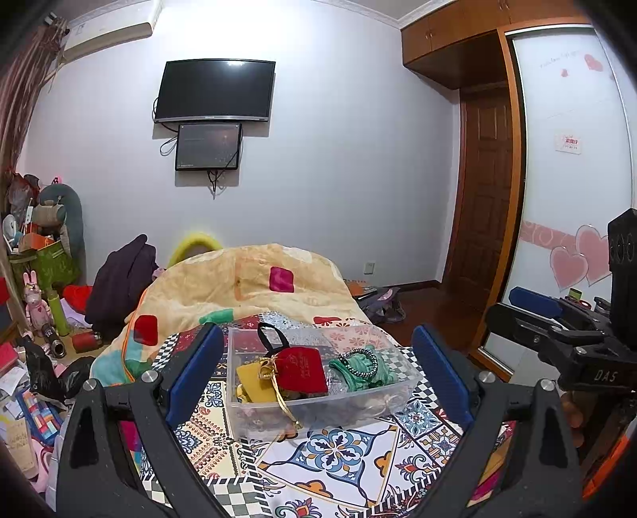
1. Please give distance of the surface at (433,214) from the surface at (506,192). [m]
0.747 m.
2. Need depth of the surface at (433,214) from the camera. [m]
2.076 m.
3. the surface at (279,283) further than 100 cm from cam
No.
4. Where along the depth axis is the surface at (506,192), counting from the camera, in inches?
58.5 in.
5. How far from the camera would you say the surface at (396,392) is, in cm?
28.0 cm.
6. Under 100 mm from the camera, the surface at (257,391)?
No.
